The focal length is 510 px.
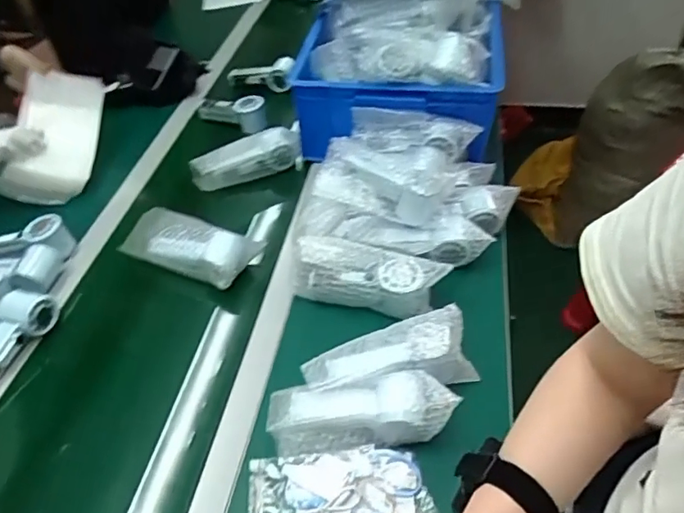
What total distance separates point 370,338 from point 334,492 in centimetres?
17.4

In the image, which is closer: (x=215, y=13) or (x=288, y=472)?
(x=288, y=472)

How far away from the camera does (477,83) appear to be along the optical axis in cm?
78.5

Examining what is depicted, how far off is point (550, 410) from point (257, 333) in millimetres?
437

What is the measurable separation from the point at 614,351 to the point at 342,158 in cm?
49.3

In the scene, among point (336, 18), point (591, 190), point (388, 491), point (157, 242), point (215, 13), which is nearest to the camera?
point (388, 491)

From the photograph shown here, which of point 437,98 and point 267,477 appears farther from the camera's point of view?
point 437,98

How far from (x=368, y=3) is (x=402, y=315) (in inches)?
20.58

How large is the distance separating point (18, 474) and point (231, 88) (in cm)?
86.7

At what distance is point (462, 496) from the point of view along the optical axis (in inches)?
16.67

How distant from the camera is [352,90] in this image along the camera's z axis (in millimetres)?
825

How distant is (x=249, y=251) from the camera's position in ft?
2.523

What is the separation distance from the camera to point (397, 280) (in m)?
0.678

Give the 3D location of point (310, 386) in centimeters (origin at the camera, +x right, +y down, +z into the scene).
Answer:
(-3.8, 15.1, 59.4)

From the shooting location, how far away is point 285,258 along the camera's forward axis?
714mm

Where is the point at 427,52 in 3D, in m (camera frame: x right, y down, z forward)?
(0.128, -0.309, 0.785)

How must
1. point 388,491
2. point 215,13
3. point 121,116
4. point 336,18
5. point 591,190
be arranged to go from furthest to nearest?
point 591,190, point 215,13, point 121,116, point 336,18, point 388,491

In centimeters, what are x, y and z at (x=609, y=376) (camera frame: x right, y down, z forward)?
(19.2, 8.7, 38.1)

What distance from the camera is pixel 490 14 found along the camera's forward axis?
0.925 m

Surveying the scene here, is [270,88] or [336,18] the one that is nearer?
[336,18]

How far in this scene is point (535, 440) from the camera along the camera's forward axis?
0.396 metres

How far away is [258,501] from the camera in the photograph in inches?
21.71

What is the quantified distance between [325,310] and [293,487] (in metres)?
0.247
